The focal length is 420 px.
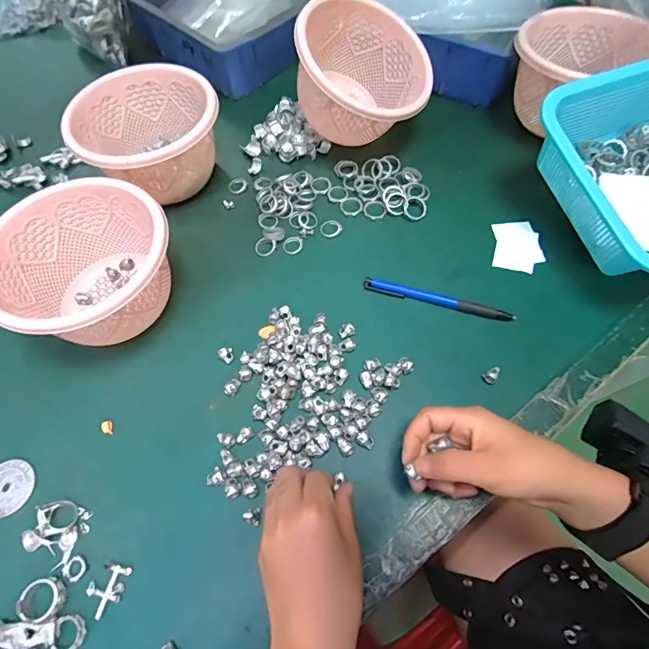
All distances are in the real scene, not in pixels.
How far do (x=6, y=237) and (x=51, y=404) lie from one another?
0.491 feet

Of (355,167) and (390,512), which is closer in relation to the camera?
(390,512)

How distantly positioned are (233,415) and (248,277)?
14.2 centimetres

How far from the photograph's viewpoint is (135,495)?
0.33 metres

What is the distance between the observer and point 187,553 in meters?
0.31

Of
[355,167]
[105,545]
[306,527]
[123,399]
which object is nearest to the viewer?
[306,527]

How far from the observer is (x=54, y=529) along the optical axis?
30.8 centimetres

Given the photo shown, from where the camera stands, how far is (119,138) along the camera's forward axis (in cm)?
47.3

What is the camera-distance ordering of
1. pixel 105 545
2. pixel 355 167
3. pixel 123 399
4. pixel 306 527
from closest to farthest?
pixel 306 527
pixel 105 545
pixel 123 399
pixel 355 167

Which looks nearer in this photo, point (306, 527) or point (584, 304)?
point (306, 527)

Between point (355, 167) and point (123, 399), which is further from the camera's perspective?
point (355, 167)

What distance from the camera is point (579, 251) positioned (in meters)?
0.41

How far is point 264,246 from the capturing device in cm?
43.2

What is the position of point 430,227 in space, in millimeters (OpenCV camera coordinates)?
(112, -101, 437)

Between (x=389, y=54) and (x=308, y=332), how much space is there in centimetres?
34.3

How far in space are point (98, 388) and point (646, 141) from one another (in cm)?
58.8

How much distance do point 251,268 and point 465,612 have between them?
42.6cm

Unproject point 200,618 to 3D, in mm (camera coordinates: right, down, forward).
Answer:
(-86, 203, 287)

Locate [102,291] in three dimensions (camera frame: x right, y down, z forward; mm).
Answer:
(-223, -33, 418)

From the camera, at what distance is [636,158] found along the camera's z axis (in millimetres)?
414

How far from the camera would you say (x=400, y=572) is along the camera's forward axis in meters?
0.29

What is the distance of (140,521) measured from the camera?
12.57 inches

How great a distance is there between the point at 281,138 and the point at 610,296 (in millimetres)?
380
